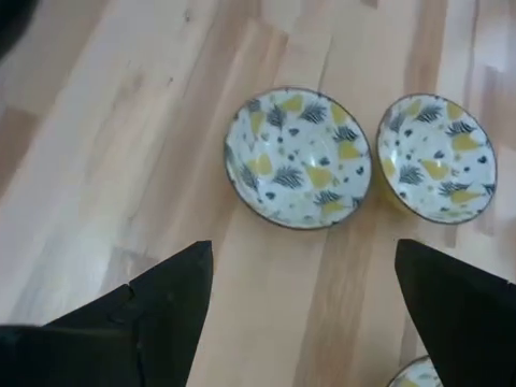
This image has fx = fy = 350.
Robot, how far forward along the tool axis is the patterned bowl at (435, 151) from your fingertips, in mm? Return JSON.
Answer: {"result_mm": 252}
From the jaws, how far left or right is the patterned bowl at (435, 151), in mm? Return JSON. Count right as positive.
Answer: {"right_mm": 151}
